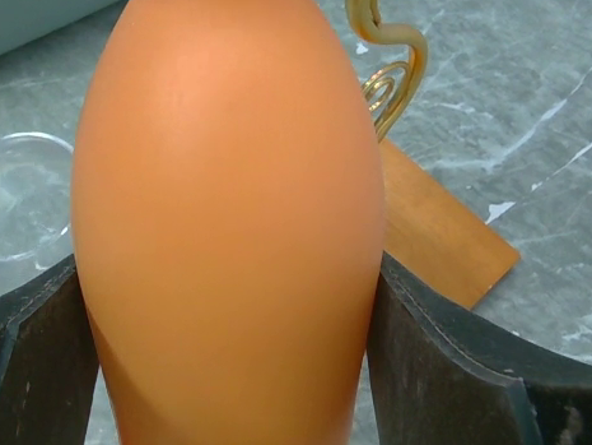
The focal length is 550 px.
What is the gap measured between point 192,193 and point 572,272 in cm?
37.6

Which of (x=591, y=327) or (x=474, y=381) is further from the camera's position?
(x=591, y=327)

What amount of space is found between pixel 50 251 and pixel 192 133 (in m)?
0.144

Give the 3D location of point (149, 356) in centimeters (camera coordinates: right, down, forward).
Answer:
(-2.7, 2.4, 10.0)

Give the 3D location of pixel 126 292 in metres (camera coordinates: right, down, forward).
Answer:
(-0.030, 0.012, 0.097)

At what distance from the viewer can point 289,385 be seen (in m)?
0.105

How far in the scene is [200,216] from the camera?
9.1 centimetres

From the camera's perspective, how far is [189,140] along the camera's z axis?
89mm

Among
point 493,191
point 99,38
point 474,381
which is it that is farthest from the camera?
point 99,38

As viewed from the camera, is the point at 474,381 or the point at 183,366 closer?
the point at 474,381

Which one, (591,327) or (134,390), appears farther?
(591,327)

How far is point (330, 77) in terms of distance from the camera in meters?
0.099

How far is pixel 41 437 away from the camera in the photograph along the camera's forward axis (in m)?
0.096

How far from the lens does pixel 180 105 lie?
0.292 feet

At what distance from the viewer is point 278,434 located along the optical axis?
4.25 inches

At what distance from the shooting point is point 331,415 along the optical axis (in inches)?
4.59

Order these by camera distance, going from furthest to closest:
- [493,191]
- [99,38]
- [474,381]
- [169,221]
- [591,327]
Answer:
[99,38]
[493,191]
[591,327]
[169,221]
[474,381]

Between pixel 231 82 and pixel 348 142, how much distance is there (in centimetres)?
2.5

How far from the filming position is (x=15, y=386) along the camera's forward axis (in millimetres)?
85

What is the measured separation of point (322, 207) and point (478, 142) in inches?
14.82

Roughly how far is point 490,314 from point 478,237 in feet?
0.170

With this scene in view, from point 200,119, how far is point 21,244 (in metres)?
0.169

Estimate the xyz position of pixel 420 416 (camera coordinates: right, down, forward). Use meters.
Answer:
(0.020, 0.032, 0.094)
